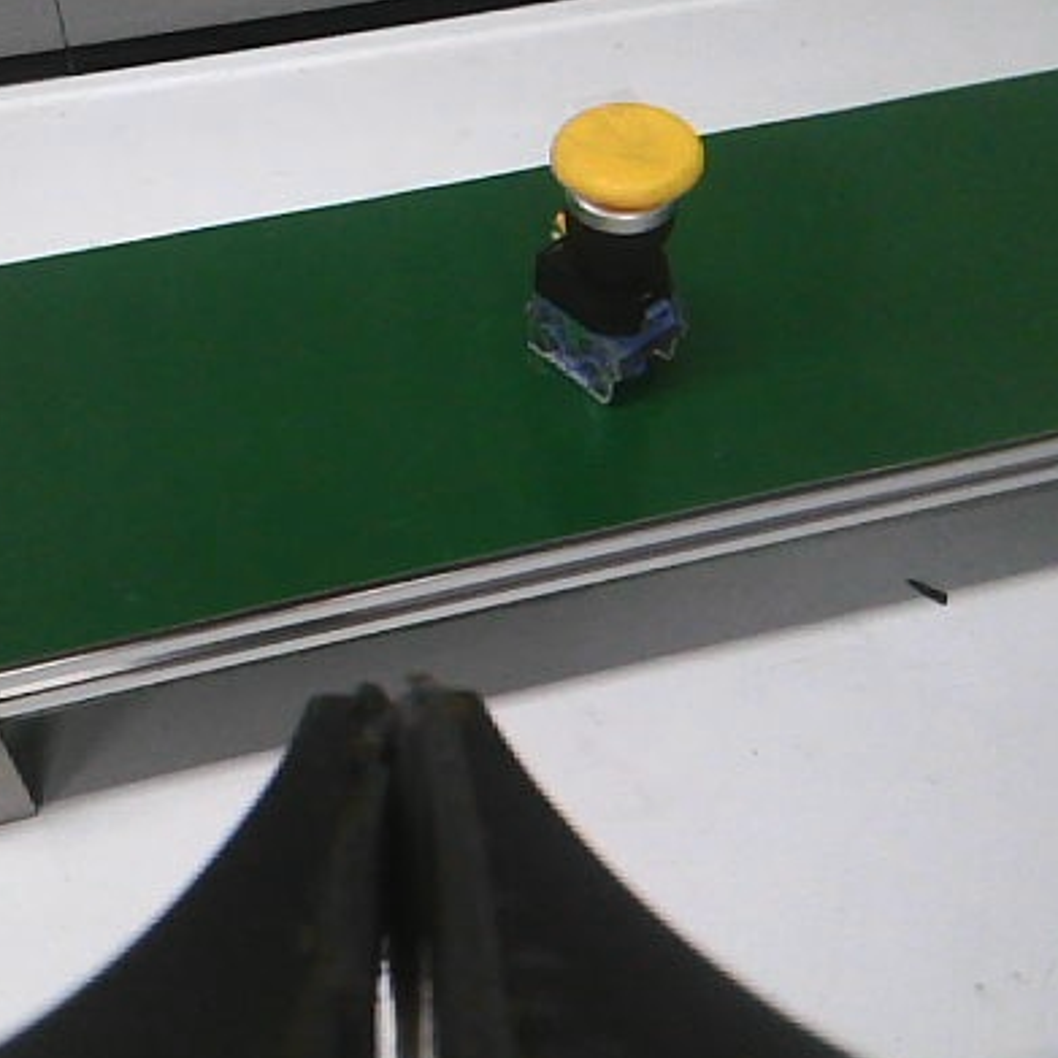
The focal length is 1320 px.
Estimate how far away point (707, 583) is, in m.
0.42
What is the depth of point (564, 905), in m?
0.08
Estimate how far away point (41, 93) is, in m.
0.59
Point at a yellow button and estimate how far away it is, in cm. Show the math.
Pixel: (621, 155)
Opposite edges: (553, 156), (702, 156)
Size in the image = 702 − 553 = 149 px
Actual size ≈ 3.5 cm
Depth = focal length × actual size ÷ size in the image = 1320 × 3.5 ÷ 149 = 31.0 cm
